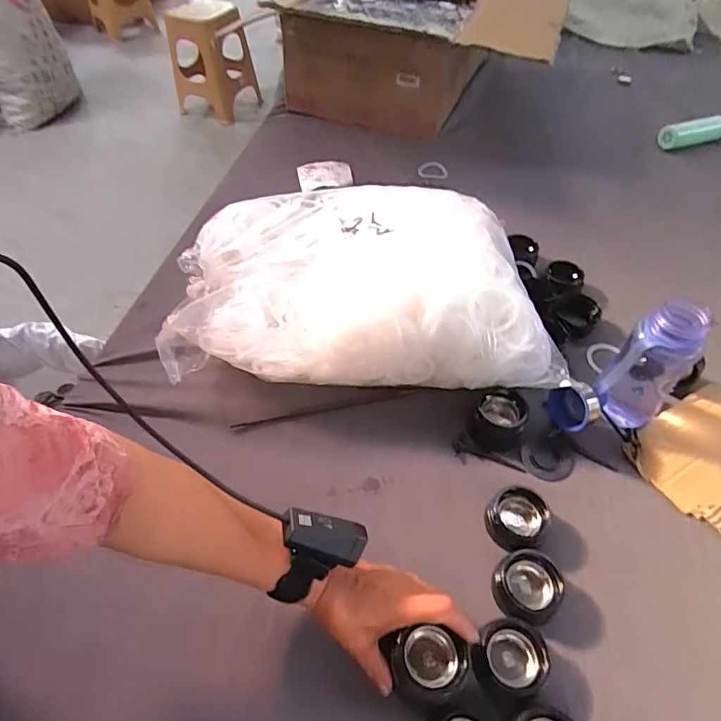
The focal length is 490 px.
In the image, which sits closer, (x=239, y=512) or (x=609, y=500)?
(x=239, y=512)

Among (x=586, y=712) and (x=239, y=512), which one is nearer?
(x=239, y=512)

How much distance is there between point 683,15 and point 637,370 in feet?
4.72

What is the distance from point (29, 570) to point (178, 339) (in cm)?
29.0

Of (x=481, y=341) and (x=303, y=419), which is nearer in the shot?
(x=481, y=341)

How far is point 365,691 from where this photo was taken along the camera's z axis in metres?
0.47

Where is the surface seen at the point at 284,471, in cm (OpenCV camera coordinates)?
(-9.0, 13.2, 58.5)

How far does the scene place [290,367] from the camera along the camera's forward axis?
1.975 feet

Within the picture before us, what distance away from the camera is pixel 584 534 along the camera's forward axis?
0.55 m

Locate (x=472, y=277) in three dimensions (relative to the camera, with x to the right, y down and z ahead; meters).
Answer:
(0.129, -0.095, 0.565)

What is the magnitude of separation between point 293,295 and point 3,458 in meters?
0.39

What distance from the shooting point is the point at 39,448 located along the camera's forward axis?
0.29 m

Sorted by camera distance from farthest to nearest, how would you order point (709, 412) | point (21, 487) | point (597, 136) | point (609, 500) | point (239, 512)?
1. point (597, 136)
2. point (709, 412)
3. point (609, 500)
4. point (239, 512)
5. point (21, 487)

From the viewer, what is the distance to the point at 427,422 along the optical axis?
0.62 m

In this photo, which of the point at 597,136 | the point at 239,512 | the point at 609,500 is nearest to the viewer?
the point at 239,512

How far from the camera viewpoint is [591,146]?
1204 millimetres

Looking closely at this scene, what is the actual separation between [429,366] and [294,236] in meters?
0.26

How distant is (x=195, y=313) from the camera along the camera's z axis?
0.60 metres

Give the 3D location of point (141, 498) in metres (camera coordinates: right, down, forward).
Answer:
(-0.166, 0.105, 0.371)

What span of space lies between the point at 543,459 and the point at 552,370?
11.0 cm

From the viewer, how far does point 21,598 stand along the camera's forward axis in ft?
1.57

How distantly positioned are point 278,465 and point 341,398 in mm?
123

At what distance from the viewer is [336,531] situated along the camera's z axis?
0.41 m
